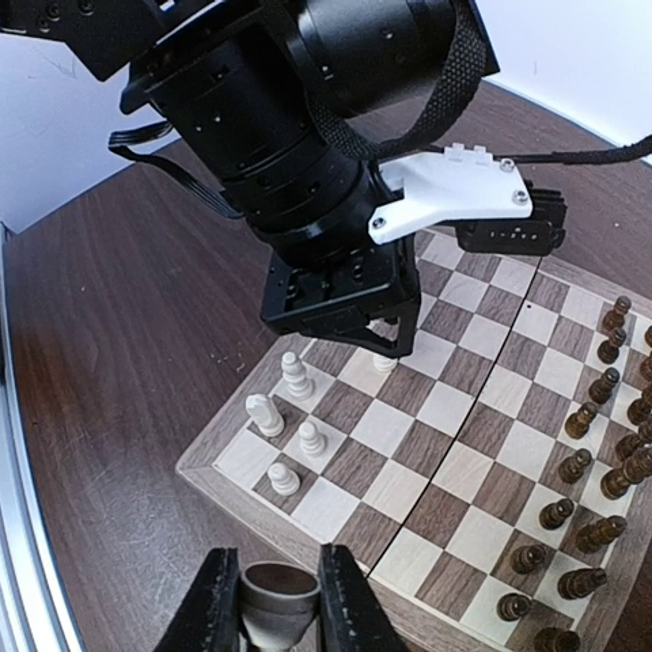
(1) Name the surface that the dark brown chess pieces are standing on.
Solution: The wooden chessboard.
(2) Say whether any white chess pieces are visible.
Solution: Yes, there are.
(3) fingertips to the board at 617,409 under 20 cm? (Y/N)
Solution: N
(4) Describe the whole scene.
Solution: A black robot arm with a white bracket reaches over a wooden chessboard on a dark brown table. A few white pieces stand near one end of the board, while many dark brown pieces are lined up at the other end. At the bottom edge, gripper fingers hold an object with a dark, round top.
